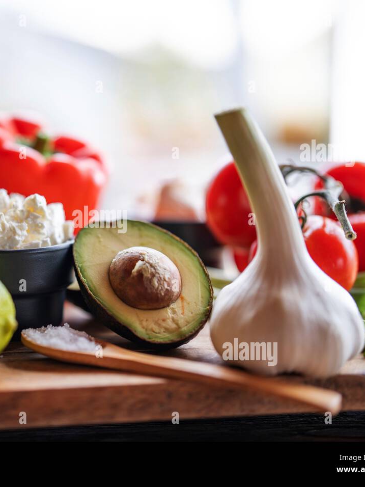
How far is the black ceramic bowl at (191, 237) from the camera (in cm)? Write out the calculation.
Edges: (157, 220), (217, 267)
Real size across the line of sight ≈ 5.1 cm
Size in pixels = √((217 - 157)² + (267 - 220)²) = 76 px
Focal length ≈ 630 px
Depth = focal length · real size / size in pixels = 630 · 5.1 / 76 = 42.3 cm
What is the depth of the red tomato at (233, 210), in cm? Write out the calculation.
Edges: (227, 164), (248, 248)
Real size across the line of sight ≈ 5.4 cm
Size in pixels = √((248 - 227)² + (248 - 164)²) = 87 px
Depth = focal length · real size / size in pixels = 630 · 5.4 / 87 = 39.1 cm
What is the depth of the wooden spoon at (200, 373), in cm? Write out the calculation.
Edges: (21, 339), (341, 401)
Real size across the line of sight ≈ 12.8 cm
Size in pixels = √((341 - 21)² + (401 - 339)²) = 326 px
Depth = focal length · real size / size in pixels = 630 · 12.8 / 326 = 24.7 cm
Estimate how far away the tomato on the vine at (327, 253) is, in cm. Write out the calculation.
Edges: (306, 219), (355, 281)
Real size across the line of sight ≈ 3.8 cm
Size in pixels = √((355 - 306)² + (281 - 219)²) = 79 px
Depth = focal length · real size / size in pixels = 630 · 3.8 / 79 = 30.3 cm
